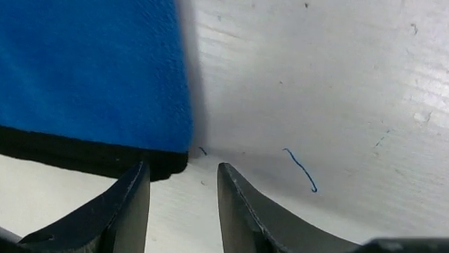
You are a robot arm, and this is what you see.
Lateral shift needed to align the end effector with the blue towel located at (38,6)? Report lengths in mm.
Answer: left by 67 millimeters
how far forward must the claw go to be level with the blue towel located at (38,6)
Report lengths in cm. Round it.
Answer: 7 centimeters
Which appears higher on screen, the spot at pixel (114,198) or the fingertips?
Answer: the fingertips
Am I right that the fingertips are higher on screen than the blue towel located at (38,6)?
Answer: no
